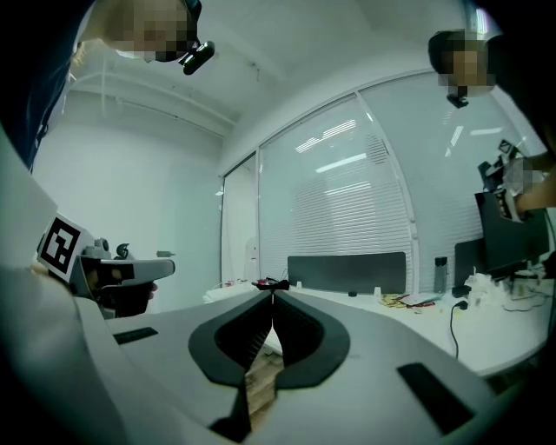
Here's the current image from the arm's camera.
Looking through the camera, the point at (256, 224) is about 52.7 in away.
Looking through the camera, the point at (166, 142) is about 55.9 in away.
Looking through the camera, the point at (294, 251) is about 41.0 in away.
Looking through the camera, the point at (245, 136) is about 67.9 in away.
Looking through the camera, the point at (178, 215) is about 59.9 in away.
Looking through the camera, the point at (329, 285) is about 30.8 in away.
